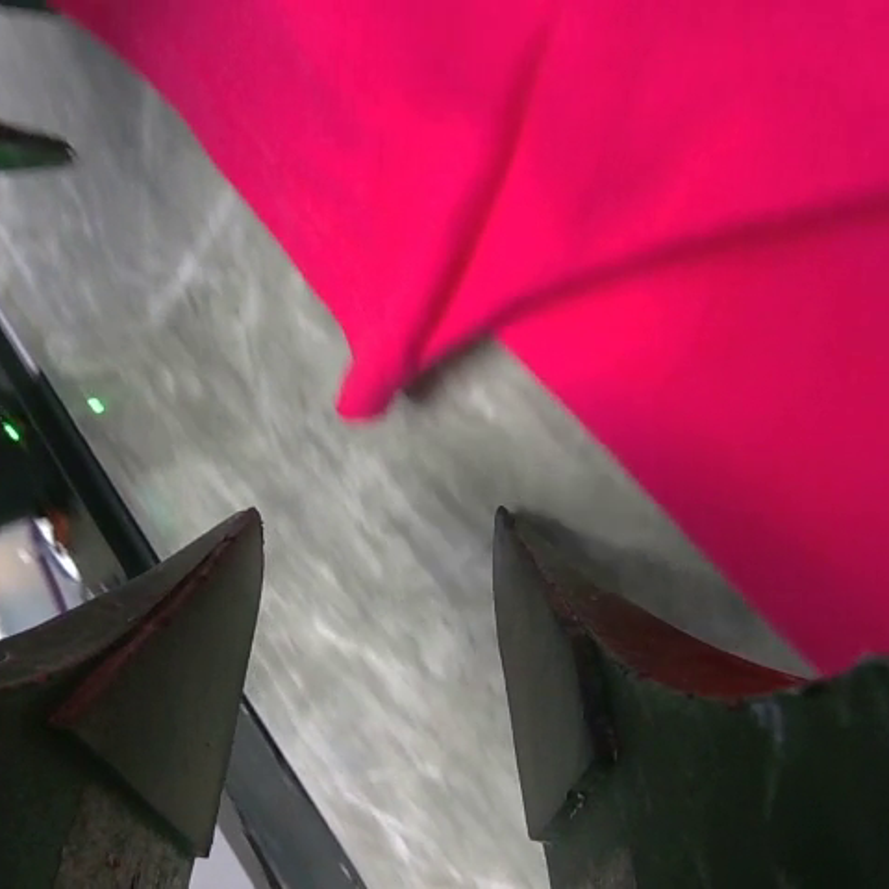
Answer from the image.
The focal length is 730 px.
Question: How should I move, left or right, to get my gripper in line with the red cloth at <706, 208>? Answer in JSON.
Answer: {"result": "right"}

